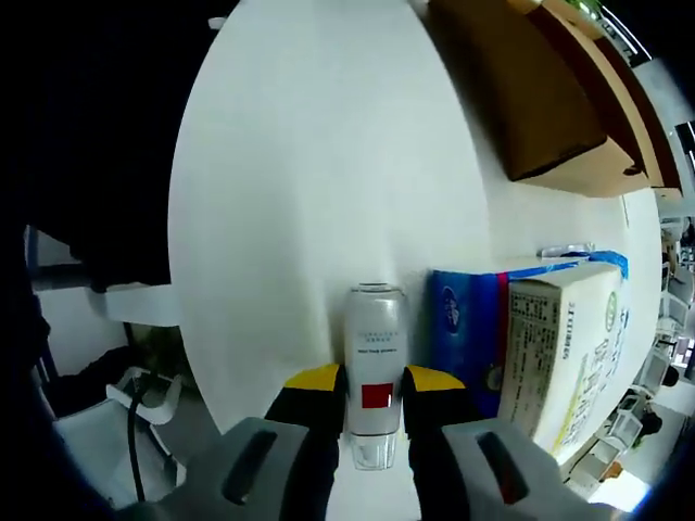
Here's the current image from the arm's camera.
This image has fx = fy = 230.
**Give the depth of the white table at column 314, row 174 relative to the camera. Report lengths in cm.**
Approximately 12.8 cm

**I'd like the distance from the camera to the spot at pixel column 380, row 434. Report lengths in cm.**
Approximately 9.5 cm

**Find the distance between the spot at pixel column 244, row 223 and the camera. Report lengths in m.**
Approximately 0.124 m

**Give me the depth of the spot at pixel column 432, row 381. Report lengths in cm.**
Approximately 8.7 cm

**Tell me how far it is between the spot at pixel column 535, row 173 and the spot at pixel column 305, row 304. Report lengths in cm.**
Approximately 17.8 cm

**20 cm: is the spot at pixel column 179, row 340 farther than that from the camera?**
No

